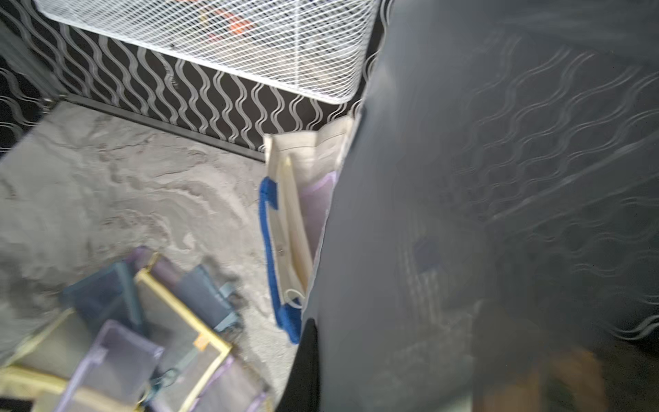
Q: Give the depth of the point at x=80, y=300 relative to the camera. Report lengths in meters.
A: 0.413 m from the camera.
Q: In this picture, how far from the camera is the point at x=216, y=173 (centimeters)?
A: 55.1 cm.
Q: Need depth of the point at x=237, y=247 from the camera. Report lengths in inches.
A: 19.1 in, roughly.
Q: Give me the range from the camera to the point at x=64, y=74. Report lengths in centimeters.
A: Around 58.4 cm.
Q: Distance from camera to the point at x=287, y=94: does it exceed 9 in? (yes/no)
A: yes
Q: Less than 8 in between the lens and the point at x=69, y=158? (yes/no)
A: no
